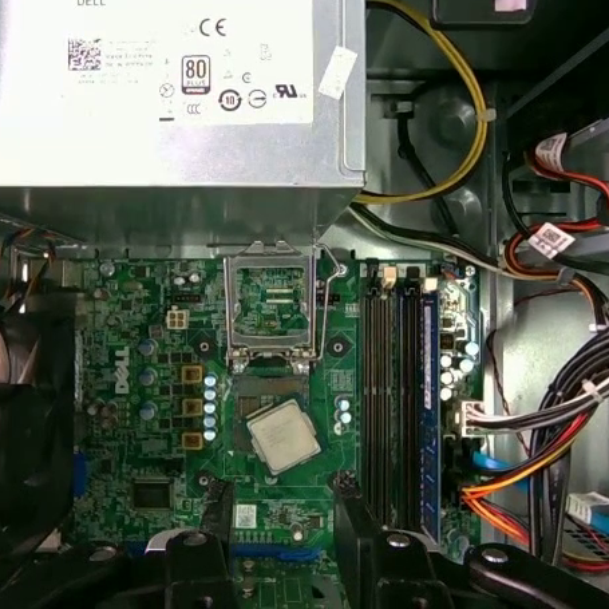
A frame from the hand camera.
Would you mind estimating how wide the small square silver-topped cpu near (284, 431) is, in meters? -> Approximately 0.034 m.
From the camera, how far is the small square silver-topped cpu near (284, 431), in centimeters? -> The depth is 29.1 cm.
